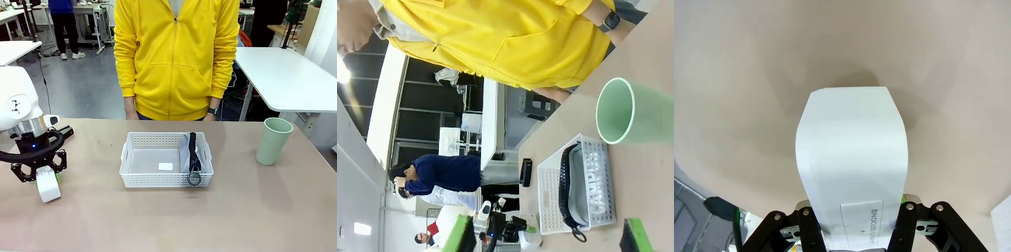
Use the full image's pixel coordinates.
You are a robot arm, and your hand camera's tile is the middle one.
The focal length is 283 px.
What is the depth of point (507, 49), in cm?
71.7
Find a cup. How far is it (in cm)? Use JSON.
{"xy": [647, 120], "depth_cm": 32.9}
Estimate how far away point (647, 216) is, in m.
0.486
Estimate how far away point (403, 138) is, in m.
5.453
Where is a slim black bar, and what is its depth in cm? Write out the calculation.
Position in the image: (525, 172)
Edges: (524, 187), (527, 158)
Size in the image = sqrt((527 - 524)^2 + (187 - 158)^2) = 29 px
Real size ≈ 12.3 cm
Distance = focal length * real size / size in the image = 283 * 12.3 / 29 = 120.0 cm
